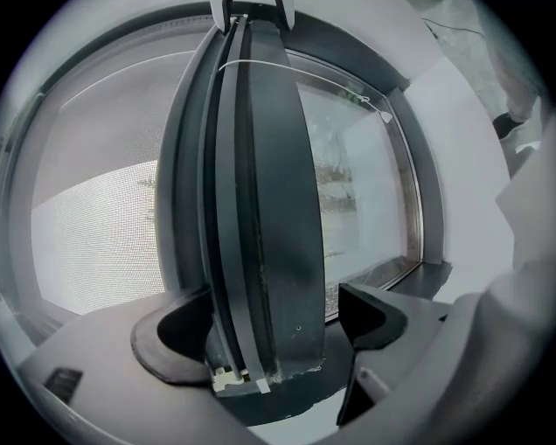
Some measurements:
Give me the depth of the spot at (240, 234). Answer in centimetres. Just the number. 9.1
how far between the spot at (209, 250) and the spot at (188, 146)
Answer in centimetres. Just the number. 9.2
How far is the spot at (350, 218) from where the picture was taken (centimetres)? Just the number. 30.5
